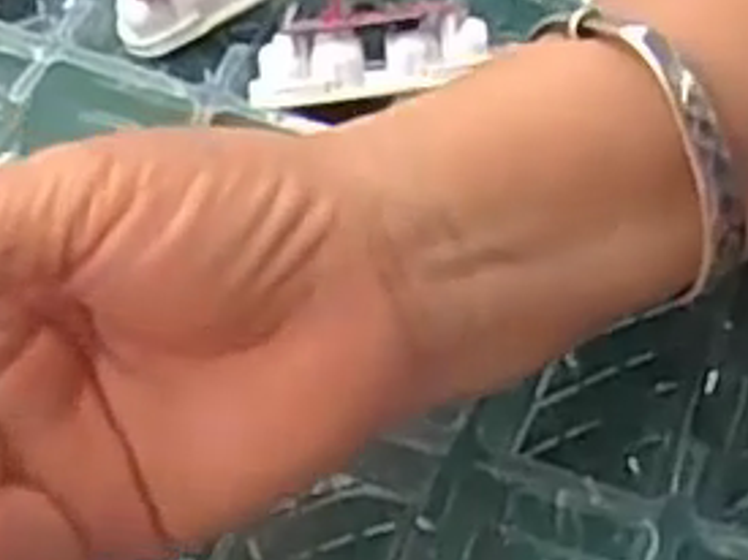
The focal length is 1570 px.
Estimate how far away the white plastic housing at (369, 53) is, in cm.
38.4
